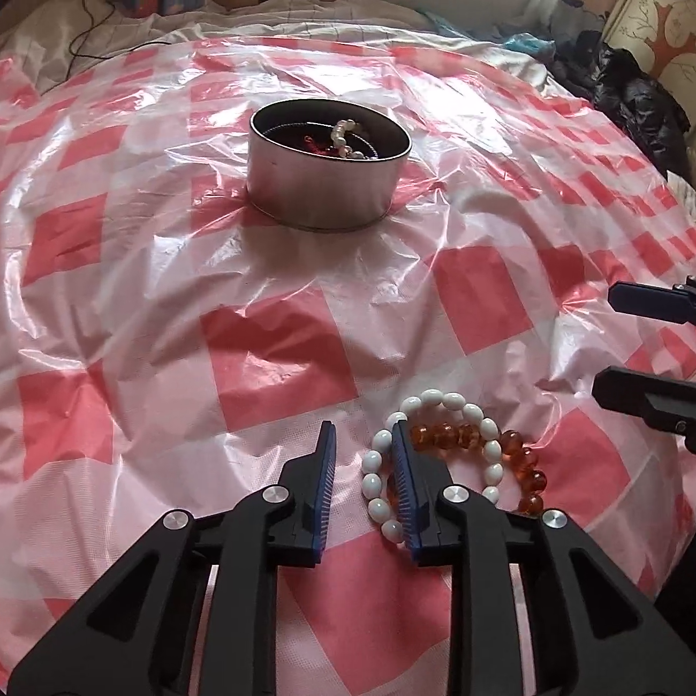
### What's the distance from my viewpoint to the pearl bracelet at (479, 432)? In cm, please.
The pearl bracelet at (479, 432) sits about 13.4 centimetres away.

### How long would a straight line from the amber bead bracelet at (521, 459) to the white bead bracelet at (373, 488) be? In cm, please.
I get 7.0 centimetres.

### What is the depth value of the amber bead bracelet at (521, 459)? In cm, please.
13.2 centimetres, roughly.

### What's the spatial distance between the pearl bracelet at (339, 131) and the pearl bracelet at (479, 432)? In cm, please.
The distance is about 18.7 centimetres.

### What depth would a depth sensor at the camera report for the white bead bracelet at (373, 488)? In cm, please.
The depth is 11.4 centimetres.

